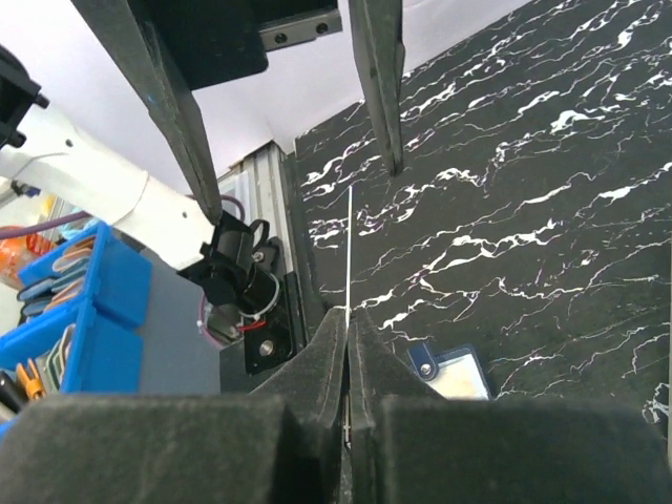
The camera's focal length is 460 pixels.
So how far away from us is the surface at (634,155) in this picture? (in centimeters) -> It's about 46.1 cm away.
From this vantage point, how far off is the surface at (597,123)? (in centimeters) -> The camera is 50.4 cm from the surface at (597,123).
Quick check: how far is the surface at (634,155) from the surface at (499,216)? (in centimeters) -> Straight line: 14.9 cm.
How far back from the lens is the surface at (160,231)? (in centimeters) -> Looks like 46.4 cm.
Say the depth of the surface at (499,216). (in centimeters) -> 50.5 cm, roughly.
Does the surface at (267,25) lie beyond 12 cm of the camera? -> yes
